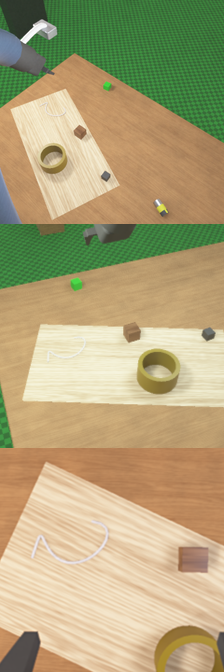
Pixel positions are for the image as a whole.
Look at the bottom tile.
Guess how far the block seen at (193, 559) is from the lens. [mm] Answer in JSON. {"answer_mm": 378}
Guess how far pixel (34, 486) is from the lens. [mm] Answer in JSON. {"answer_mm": 422}
Guess how far pixel (0, 494) is from the lens. [mm] Answer in JSON. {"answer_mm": 426}
Guess how far pixel (152, 556) is from the lens. [mm] Answer in JSON. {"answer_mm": 415}
Guess how far pixel (186, 508) is from the lens. [mm] Answer in JSON. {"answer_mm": 409}
Guess how far pixel (65, 653) is from the lens. [mm] Answer in JSON. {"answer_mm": 428}
Say how far pixel (34, 486) is from the block seen at (193, 559). [mm] Answer in JSON. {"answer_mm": 243}
Estimate the distance that separates pixel (152, 556) and pixel (186, 508). [mm] Answer in JSON. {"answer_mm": 83}
